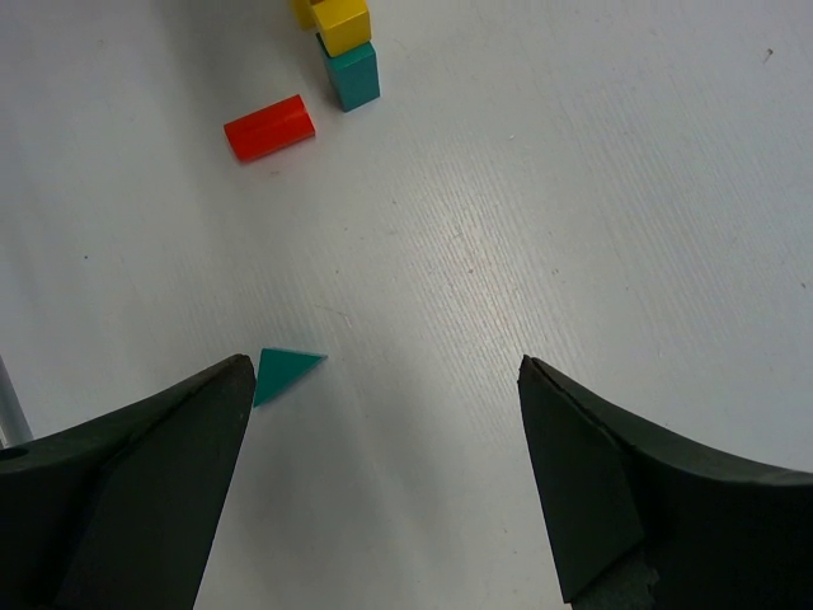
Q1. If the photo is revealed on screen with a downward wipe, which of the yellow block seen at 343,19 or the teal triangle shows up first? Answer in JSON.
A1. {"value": "the yellow block"}

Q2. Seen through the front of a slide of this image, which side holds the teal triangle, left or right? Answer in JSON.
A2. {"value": "left"}

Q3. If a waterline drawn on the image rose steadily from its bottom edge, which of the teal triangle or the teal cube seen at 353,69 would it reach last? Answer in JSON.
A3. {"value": "the teal cube"}

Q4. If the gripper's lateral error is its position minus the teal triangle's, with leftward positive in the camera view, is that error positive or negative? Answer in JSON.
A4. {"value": "negative"}

